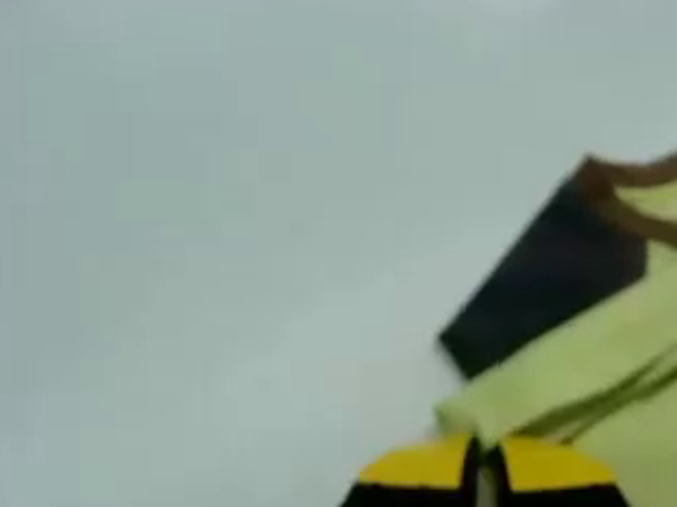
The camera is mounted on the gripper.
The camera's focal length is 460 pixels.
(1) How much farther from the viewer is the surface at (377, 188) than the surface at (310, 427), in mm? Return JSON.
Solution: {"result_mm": 58}
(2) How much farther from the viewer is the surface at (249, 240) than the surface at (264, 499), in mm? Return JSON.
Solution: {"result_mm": 55}
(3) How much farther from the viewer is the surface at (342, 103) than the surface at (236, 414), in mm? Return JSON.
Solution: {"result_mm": 90}
